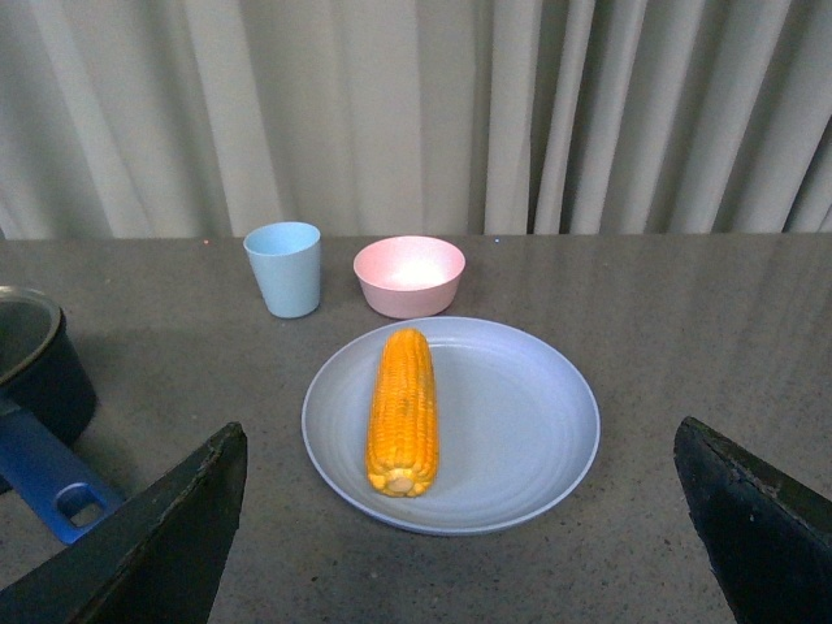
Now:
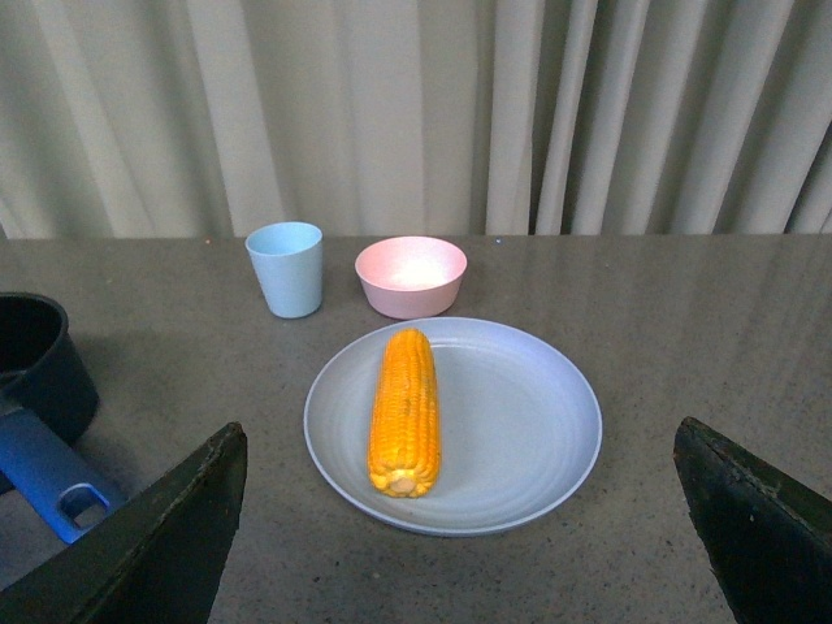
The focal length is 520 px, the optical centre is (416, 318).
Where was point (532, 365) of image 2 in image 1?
[530, 365]
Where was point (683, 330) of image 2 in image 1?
[681, 330]
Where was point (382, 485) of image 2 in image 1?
[380, 484]
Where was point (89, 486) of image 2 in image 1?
[85, 486]
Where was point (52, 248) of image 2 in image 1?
[50, 249]
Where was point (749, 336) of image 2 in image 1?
[747, 335]
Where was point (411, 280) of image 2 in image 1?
[409, 279]
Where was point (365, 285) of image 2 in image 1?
[364, 285]
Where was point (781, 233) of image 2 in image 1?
[780, 232]
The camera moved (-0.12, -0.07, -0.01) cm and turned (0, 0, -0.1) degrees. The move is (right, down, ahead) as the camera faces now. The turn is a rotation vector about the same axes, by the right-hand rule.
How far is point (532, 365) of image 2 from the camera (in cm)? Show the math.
Same point in image 1: (530, 365)
Lens distortion: small
Without the rotation = (530, 365) rotated by (0, 0, 0.1) degrees = (530, 365)
Shift in x = 530 - 532 = -2 px, too small to triangulate
Estimated depth ≈ 44.9 cm
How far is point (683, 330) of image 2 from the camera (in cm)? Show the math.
Same point in image 1: (681, 330)
Lens distortion: small
Without the rotation = (681, 330) rotated by (0, 0, 0.1) degrees = (681, 330)
Shift in x = 681 - 683 = -2 px, too small to triangulate
Estimated depth ≈ 51.9 cm
